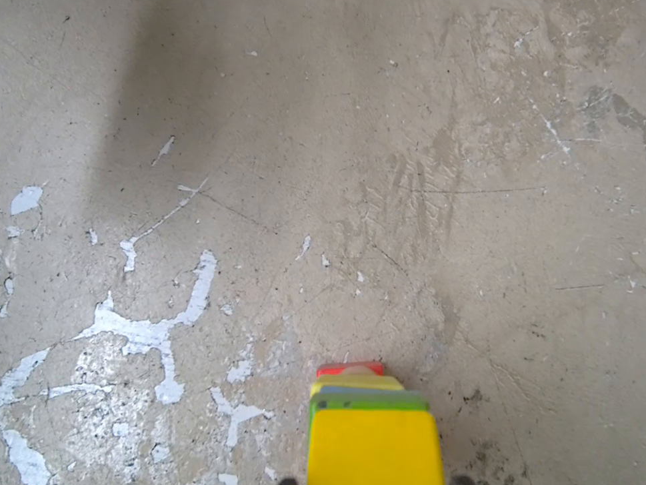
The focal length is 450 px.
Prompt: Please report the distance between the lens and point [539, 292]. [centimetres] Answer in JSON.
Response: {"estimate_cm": 22.5}

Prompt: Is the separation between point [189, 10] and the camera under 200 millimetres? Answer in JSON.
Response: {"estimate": false}

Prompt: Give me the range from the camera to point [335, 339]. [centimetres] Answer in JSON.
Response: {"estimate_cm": 22.8}

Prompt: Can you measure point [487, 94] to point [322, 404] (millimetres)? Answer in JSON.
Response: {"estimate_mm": 200}

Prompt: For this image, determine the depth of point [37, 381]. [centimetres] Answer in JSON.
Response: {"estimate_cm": 23.5}

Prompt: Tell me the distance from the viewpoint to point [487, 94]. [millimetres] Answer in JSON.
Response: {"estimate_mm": 244}

